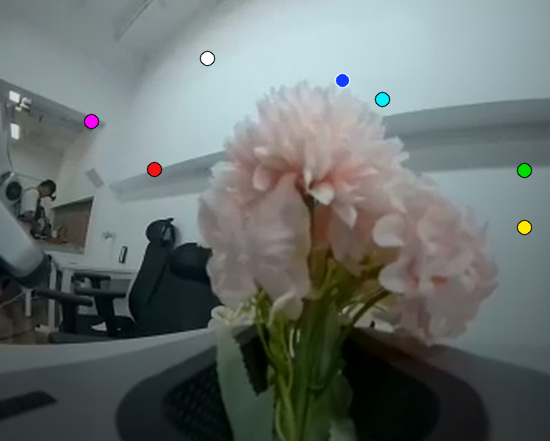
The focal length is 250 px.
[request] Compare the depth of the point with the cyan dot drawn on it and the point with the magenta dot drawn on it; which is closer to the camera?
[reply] That would be the point with the cyan dot drawn on it.
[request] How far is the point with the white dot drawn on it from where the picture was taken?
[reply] I'd say 157.7 cm.
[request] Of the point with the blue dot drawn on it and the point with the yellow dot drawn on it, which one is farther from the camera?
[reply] Probably the point with the blue dot drawn on it.
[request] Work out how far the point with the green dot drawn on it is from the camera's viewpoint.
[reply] I'd say 56.4 cm.
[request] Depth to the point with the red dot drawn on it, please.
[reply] That's 166.3 cm.
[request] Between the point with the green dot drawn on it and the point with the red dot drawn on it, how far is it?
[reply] About 198.3 cm, straight-line.
